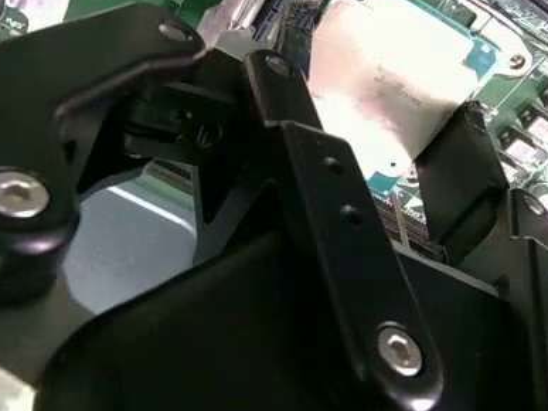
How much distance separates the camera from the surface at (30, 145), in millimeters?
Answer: 74 millimeters, roughly.
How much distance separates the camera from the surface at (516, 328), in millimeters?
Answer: 88 millimeters, roughly.
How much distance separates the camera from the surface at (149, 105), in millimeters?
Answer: 104 millimeters, roughly.
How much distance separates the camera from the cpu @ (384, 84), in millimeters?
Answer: 146 millimeters, roughly.
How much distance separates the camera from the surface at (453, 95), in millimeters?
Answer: 146 millimeters, roughly.
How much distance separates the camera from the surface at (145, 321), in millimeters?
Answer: 66 millimeters, roughly.
